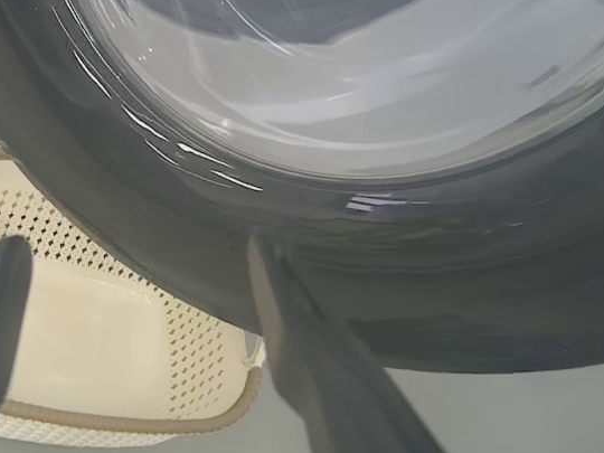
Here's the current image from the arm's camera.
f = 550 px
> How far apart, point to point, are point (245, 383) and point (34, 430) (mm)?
About 167 mm, straight-line.
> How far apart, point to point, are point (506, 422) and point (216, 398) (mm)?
About 480 mm, straight-line.
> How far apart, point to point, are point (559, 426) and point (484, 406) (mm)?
About 134 mm, straight-line.
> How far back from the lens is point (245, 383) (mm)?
Its depth is about 456 mm.
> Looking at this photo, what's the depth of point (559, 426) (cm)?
Roughly 88.0 cm from the viewpoint.
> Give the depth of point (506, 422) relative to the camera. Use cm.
Roughly 82.1 cm from the viewpoint.
